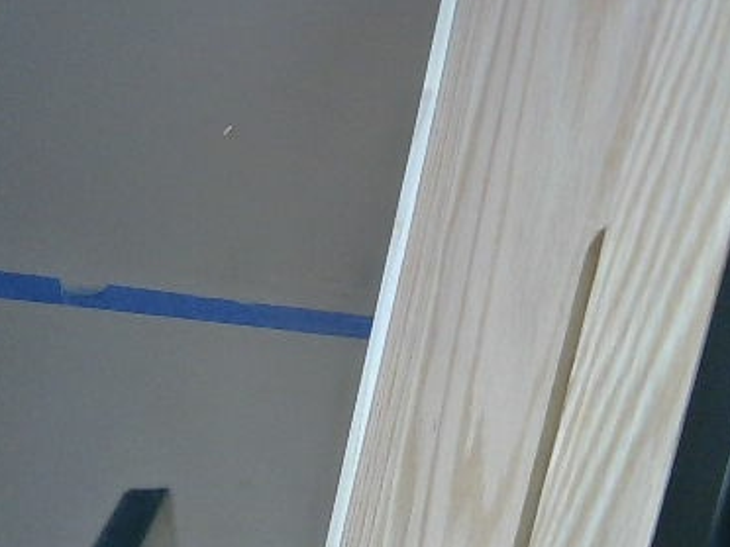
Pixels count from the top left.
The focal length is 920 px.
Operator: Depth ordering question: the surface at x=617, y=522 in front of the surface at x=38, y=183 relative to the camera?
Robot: Yes
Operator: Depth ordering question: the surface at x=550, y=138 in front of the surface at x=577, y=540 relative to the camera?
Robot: No
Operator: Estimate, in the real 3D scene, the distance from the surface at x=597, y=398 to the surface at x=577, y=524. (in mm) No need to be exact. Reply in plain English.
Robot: I get 31 millimeters.
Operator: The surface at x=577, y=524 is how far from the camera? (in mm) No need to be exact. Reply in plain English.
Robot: Close to 220 millimeters.
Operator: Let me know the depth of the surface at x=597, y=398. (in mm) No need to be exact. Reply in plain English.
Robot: Its depth is about 222 millimeters.
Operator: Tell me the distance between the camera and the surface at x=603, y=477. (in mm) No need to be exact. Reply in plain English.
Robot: Maybe 214 millimeters.
